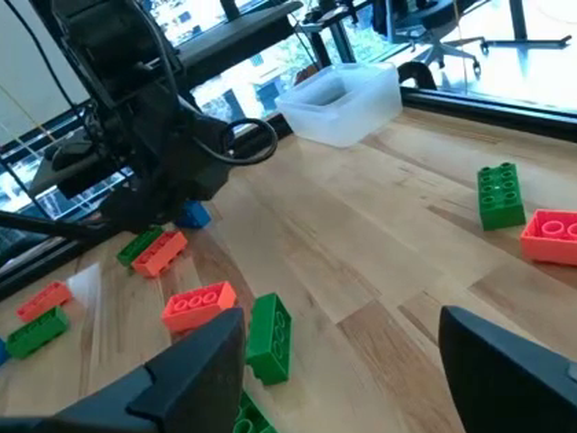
distance gripper fingertips→the green block at (503, 213) (millimetres)? Roughly is fine. Tell me briefly.
=> approx 282 mm
